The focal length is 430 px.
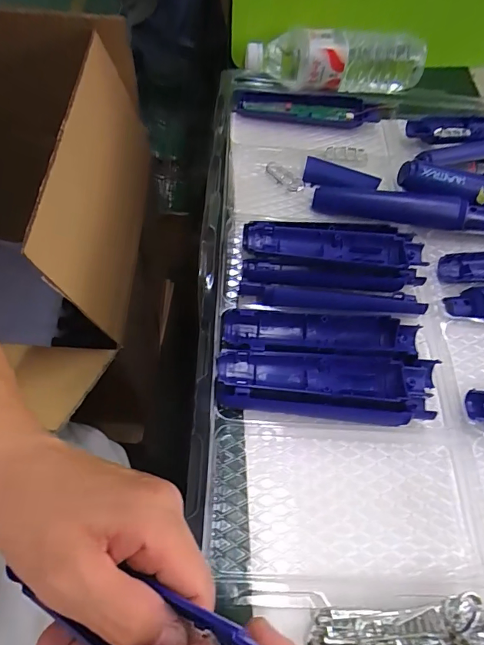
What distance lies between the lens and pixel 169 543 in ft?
0.67

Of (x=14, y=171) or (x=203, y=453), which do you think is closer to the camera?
(x=203, y=453)

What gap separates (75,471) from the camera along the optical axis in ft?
0.72

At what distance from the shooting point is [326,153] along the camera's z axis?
491 millimetres

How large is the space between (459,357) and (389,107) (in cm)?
31.3

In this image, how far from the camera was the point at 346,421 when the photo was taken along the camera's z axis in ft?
1.12

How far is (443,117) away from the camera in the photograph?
1.648ft

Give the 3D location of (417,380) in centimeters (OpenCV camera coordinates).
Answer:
(14.2, 4.7, 34.7)

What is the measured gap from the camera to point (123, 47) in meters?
0.55

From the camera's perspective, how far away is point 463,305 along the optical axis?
0.40m

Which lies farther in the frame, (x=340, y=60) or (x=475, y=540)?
(x=340, y=60)

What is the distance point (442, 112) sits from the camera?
50.7 centimetres

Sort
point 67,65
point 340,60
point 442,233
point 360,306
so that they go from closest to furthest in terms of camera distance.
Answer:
point 360,306
point 442,233
point 340,60
point 67,65

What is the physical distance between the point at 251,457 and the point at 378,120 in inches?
16.38

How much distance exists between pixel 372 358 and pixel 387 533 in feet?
0.43

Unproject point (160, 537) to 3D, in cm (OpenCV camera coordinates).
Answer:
(-3.9, 10.1, 20.2)

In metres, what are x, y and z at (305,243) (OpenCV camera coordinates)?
(0.060, -0.075, 0.405)

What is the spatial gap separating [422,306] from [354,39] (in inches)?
13.22

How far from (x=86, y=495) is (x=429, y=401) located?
0.27 metres

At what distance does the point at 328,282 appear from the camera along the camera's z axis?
0.39 meters

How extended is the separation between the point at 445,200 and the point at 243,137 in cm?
23.0

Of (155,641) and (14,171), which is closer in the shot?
(155,641)

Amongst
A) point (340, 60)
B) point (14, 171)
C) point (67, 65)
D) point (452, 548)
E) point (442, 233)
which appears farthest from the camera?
point (14, 171)
